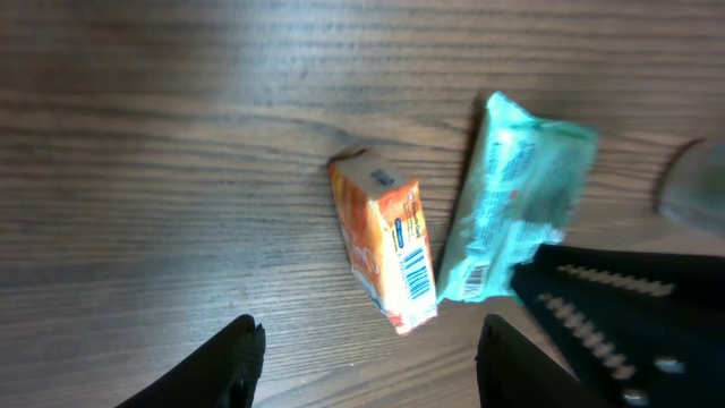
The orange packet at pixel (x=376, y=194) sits 60 mm from the gripper's fingertips.
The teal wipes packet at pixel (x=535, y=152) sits 148 mm from the gripper's fingertips.
